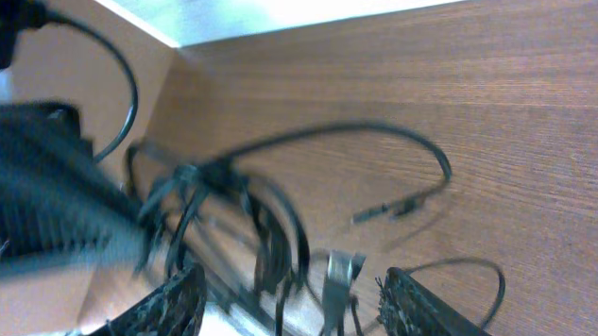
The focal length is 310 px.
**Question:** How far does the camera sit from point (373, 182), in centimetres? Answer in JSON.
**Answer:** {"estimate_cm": 41.0}

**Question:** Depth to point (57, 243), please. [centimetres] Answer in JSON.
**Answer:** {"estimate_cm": 12.0}

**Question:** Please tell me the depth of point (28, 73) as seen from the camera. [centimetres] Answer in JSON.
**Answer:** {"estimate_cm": 66.3}

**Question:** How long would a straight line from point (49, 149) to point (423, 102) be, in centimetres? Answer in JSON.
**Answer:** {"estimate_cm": 38.9}

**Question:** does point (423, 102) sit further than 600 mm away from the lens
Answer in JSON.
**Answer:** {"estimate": false}

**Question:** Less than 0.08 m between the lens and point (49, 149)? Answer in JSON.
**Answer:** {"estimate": false}

